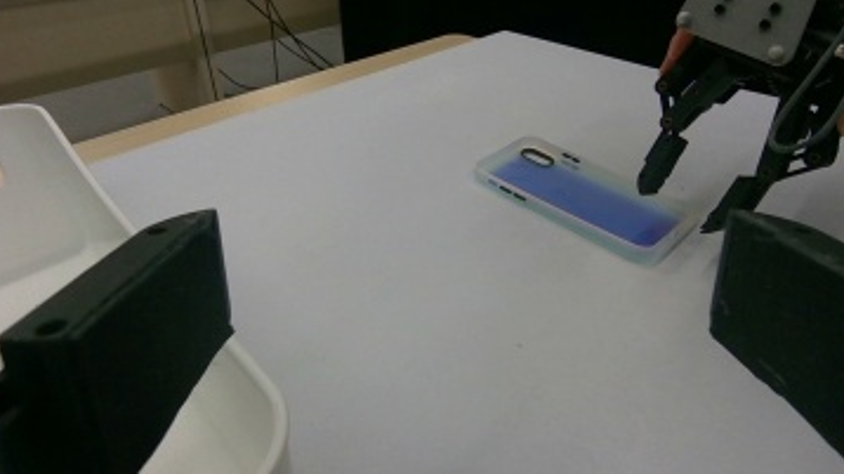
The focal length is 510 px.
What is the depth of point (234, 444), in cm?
20.0
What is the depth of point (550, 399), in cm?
23.1
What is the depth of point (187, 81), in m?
1.75
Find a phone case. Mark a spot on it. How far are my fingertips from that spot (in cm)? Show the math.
Where the fingertips would meet: pixel (471, 224), depth ≈ 11.4 cm
Phone case: pixel (533, 173), depth ≈ 39.9 cm
Forward = object depth - fingertip depth = 39.9 - 11.4 = 28.5 cm
Right of the fingertips ≈ 7.3 cm
Down from the fingertips ≈ -2.1 cm
Straight-line distance = √(forward² + right² + down²) = √(28.5² + 7.3² + (-2.1)²) = 29.5 cm
